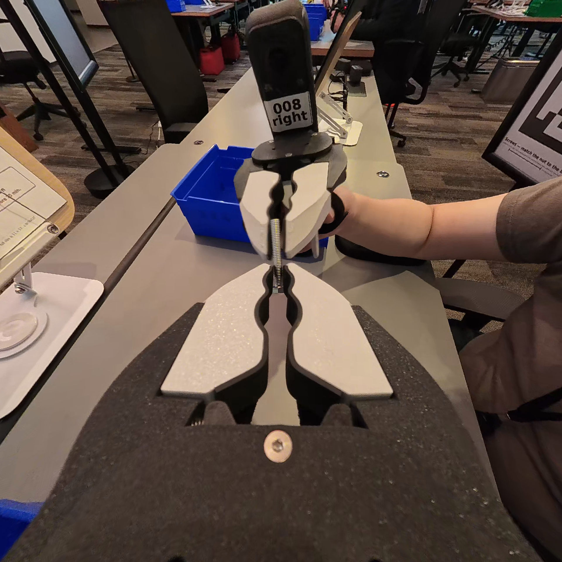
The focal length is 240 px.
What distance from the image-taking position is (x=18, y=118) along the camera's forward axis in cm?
238.4

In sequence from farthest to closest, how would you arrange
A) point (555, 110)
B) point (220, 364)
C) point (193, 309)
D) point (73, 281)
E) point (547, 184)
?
point (555, 110)
point (73, 281)
point (547, 184)
point (193, 309)
point (220, 364)

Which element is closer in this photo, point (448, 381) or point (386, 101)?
point (448, 381)

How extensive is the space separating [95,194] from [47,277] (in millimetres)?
1754

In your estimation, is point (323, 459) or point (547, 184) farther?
point (547, 184)

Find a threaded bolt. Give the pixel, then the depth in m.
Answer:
(276,243), 0.138 m

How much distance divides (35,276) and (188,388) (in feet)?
1.836

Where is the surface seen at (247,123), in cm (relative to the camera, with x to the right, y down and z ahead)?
(-13.5, -63.1, 94.8)

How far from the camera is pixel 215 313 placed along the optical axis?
0.295ft

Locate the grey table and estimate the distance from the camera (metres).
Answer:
(152, 291), 0.417 metres

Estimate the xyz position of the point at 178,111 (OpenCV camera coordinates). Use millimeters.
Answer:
(-522, -865, 1204)

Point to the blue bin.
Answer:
[210, 194]

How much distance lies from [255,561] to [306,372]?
0.127ft

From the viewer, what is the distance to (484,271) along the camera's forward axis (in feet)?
4.539

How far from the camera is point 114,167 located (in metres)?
1.891

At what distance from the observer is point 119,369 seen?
33.6 cm

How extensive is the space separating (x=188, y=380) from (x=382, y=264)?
18.12 inches

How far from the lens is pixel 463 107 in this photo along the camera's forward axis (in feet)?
9.557

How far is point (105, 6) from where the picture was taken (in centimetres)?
88.5

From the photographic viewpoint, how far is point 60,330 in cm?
36.5
